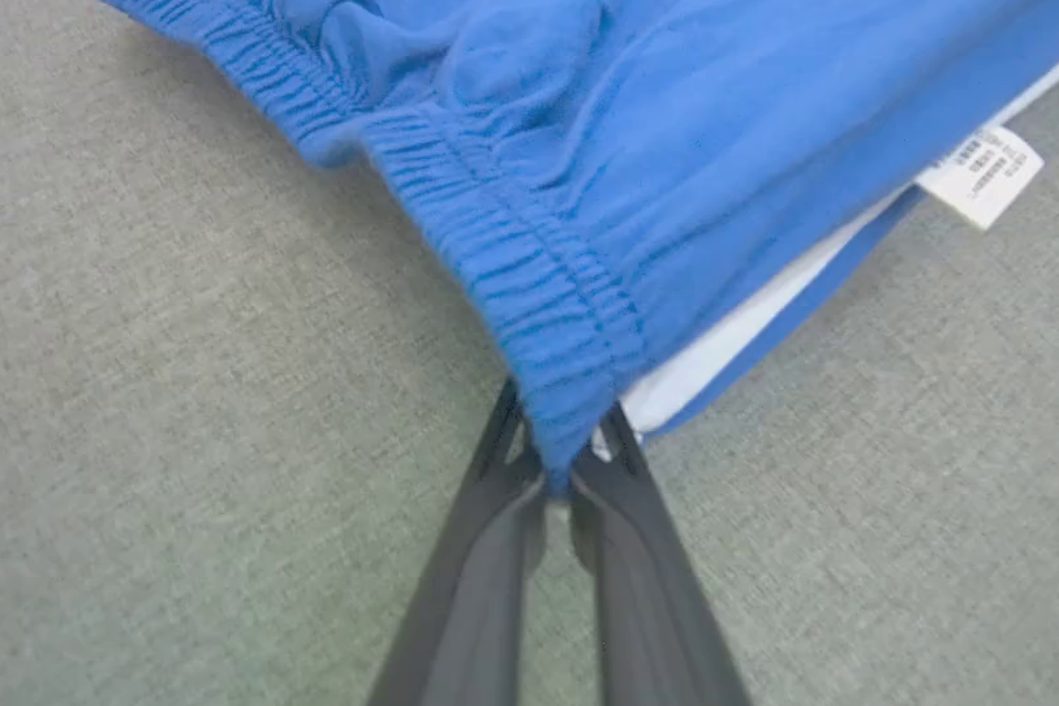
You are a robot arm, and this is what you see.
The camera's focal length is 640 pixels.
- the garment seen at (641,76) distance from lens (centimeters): 12.9
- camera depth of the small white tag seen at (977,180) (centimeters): 12.5
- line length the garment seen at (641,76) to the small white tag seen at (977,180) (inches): 2.8
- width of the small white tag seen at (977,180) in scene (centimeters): 1.5
